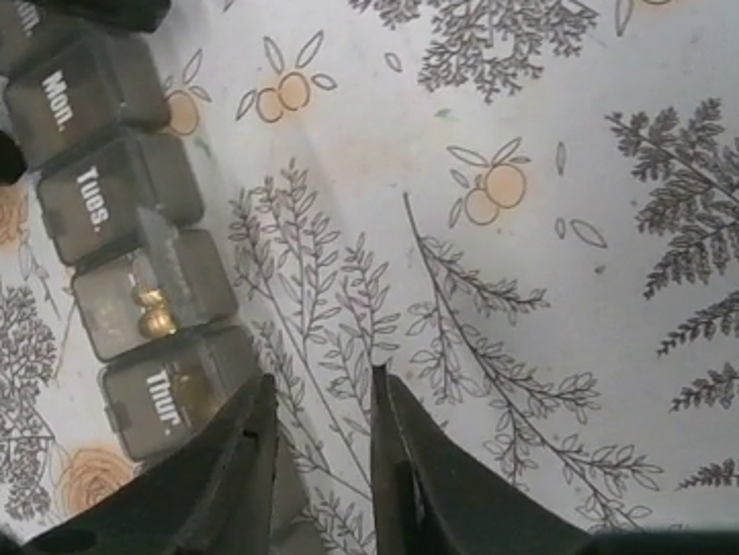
Operator: what is distance of the surface at 56,70 to the camera
Measure in cm. Digits only.
Robot: 21.3
Operator: How far back from the lens is the surface at 553,465? Measure in cm. Digits only.
Robot: 19.3
Operator: distance camera the surface at 582,338
Measure in cm. Digits only.
Robot: 18.7
Operator: The surface at 580,41 is how far from the camera? Measure in cm. Digits only.
Robot: 17.9
Operator: Estimate the depth separation of the surface at 138,300 relative to the surface at 166,506. Measure in cm. Digits only.
Robot: 12.7
Operator: the depth at the surface at 146,285? Measure in cm. Digits only.
Robot: 20.9
